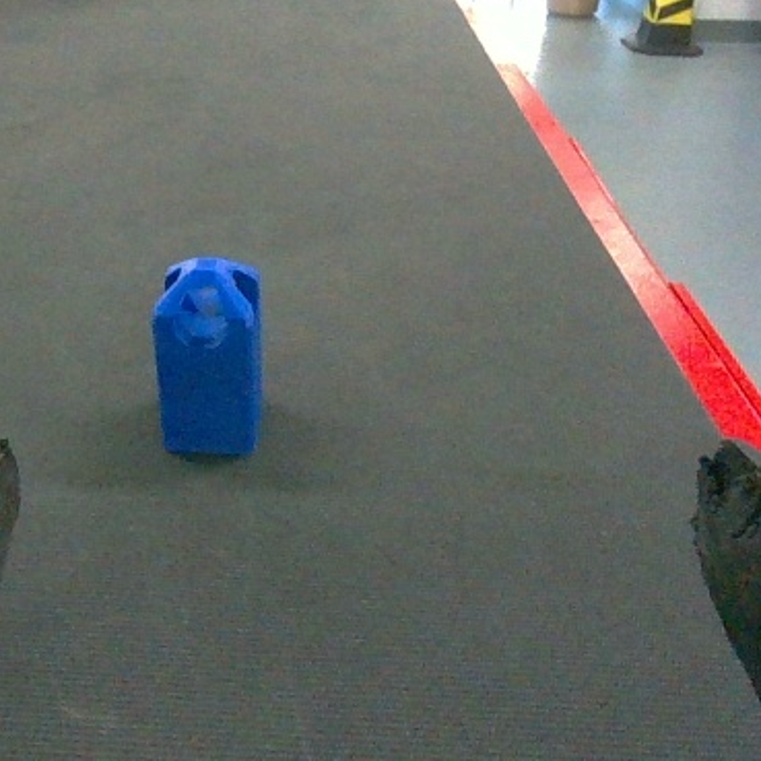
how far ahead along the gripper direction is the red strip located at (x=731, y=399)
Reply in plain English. Ignoring sideways offset, the red strip located at (x=731, y=399) is ahead of the fingertips along the gripper's pointing direction by 27.5 centimeters.
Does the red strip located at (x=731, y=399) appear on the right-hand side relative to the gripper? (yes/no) Yes
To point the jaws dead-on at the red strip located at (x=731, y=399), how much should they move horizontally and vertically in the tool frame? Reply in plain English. To line the gripper up with the red strip located at (x=731, y=399) in its own frame, it should move 23.6 centimeters to the right and 20.7 centimeters down.
